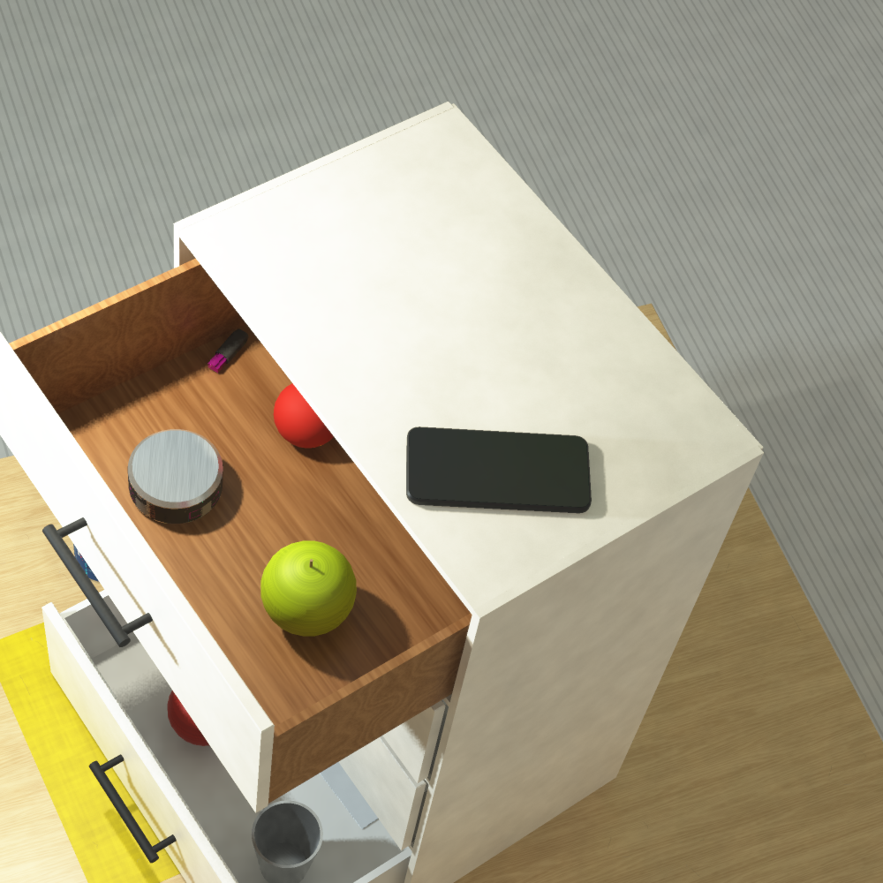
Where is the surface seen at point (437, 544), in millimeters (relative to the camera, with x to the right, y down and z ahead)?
(-3, 83, 1527)

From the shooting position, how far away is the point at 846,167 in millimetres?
3636

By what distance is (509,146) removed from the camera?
3.571 meters

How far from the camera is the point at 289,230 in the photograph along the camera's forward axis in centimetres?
169.2

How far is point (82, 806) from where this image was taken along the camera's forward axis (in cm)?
208.9

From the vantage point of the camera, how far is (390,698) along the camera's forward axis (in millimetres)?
1556

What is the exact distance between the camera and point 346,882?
2.061 m

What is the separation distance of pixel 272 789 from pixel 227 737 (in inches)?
2.43

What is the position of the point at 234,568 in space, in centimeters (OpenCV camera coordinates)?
(-18.5, 11.3, 168.4)

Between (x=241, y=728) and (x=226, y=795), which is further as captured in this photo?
(x=226, y=795)

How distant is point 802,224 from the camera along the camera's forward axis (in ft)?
11.618

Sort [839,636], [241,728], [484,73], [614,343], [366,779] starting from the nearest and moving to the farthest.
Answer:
[241,728]
[614,343]
[366,779]
[839,636]
[484,73]

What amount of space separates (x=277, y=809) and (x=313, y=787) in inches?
4.21

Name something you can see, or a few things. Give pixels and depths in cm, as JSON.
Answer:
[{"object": "phone", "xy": [497, 470], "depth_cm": 156.3}, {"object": "plug", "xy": [228, 350], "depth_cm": 180.0}]

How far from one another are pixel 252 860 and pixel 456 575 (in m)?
0.689

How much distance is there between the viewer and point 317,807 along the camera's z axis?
6.909 feet

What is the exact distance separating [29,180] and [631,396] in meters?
2.033

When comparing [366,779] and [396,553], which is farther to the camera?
[366,779]
